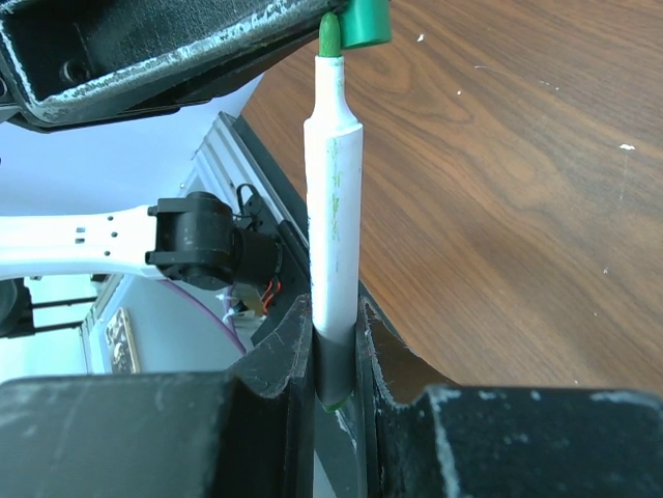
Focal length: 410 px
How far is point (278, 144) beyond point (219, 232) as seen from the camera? Point (278, 144) is 15.4 cm farther back.
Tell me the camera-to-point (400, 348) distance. It's about 9.6 cm away.
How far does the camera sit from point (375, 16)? Estimated at 7.6 cm.
